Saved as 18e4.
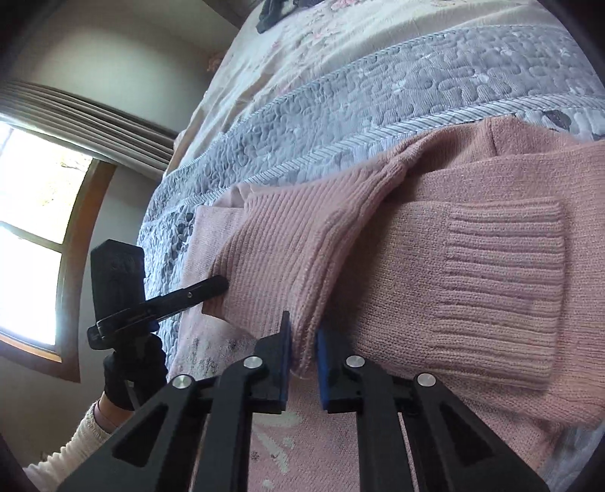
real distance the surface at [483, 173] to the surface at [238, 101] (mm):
533
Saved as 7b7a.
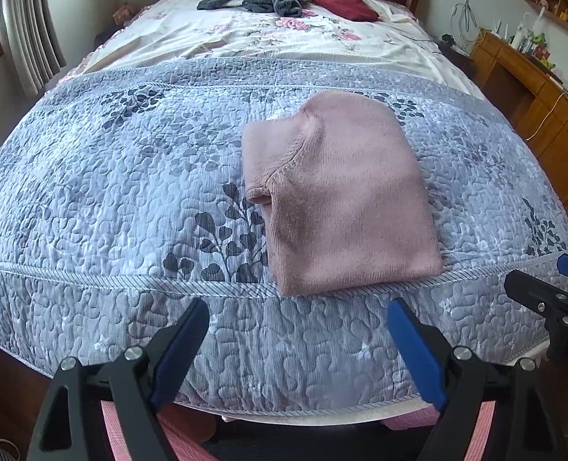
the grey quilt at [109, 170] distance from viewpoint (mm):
350
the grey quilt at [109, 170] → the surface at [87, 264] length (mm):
171
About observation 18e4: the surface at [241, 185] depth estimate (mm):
325
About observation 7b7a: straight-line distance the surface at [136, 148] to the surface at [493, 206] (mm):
663
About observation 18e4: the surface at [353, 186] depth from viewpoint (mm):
165
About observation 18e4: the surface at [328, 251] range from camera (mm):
144
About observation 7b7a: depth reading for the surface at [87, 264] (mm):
267
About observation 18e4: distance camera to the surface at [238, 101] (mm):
441
